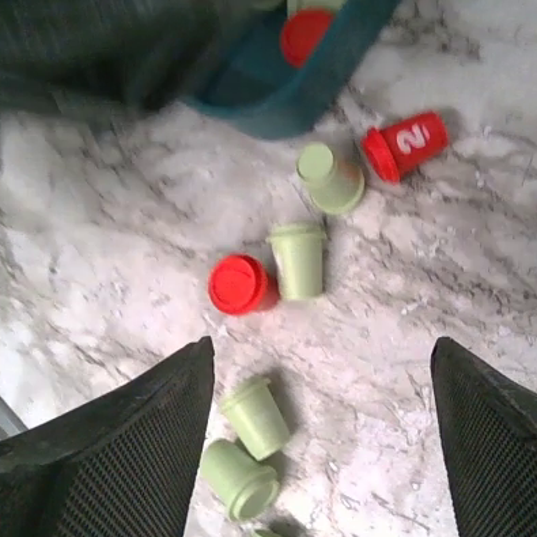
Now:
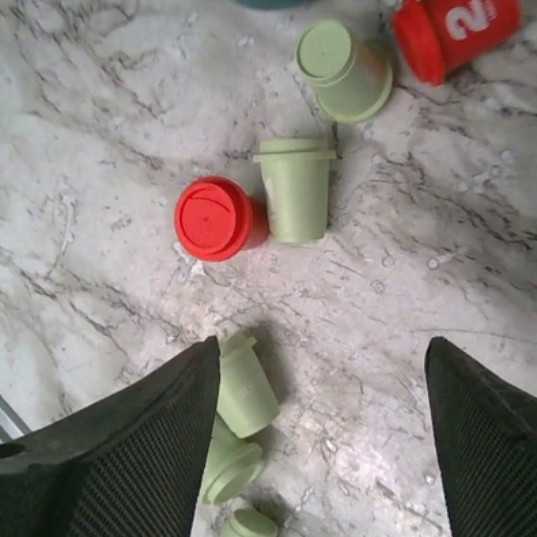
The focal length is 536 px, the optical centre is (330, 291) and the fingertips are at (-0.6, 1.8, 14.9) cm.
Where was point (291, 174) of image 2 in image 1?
[295, 247]
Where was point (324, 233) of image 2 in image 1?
[320, 294]
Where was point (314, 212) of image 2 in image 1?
[313, 275]
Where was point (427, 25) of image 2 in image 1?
[384, 143]
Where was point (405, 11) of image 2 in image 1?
[369, 136]
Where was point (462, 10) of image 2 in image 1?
[407, 133]
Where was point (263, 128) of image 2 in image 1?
[271, 222]
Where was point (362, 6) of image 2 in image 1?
[340, 136]
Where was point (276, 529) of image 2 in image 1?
out of view
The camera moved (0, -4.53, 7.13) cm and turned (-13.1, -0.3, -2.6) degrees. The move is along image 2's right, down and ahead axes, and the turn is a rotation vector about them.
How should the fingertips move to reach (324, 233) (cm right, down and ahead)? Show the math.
Match in image 1: (320, 294)
Lens distortion: small
Corrected for the turn = (320, 294) rotated by (13.1, 0.3, 2.6) degrees = (325, 169)
Parallax in y = 169 - 233 = -64 px
Pixels from centre = 169 - 291 = -122 px
Depth = (focal length * move down - pixels from centre * move ahead) / parallax = (536 * (-4.53) - (-122) * 7.13) / (-64) = (-2428.08 - (-869.86)) / (-64) = -1558.22 / (-64) = 24.3 cm
Right of the camera = (x - centre x) * depth / focal length = (324 - 330) * 24.3 / 536 = -0.3 cm
Down from the camera = (y - centre y) * depth / focal length = (233 - 291) * 24.3 / 536 = -2.6 cm
Offset = (right, down, depth) - fingertips = (-0.3, -2.6, 24.3) - (-0.6, 1.8, 14.9) = (0.3, -4.4, 9.4) cm
Between the fingers? no
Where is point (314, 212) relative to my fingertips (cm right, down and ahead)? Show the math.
Match in image 1: (313, 275)
Lens distortion: small
Corrected for the turn = (313, 275) rotated by (13.1, 0.3, 2.6) degrees = (319, 149)
Parallax in y = 149 - 212 = -63 px
Pixels from centre = 149 - 291 = -142 px
Depth = (focal length * move down - pixels from centre * move ahead) / parallax = (536 * (-4.53) - (-142) * 7.13) / (-63) = (-2428.08 - (-1012.46)) / (-63) = -1415.62 / (-63) = 22.5 cm
Right of the camera = (x - centre x) * depth / focal length = (314 - 330) * 22.5 / 536 = -0.7 cm
Down from the camera = (y - centre y) * depth / focal length = (212 - 291) * 22.5 / 536 = -3.3 cm
Offset = (right, down, depth) - fingertips = (-0.7, -3.3, 22.5) - (-0.6, 1.8, 14.9) = (-0.1, -5.1, 7.6) cm
Between the fingers? no
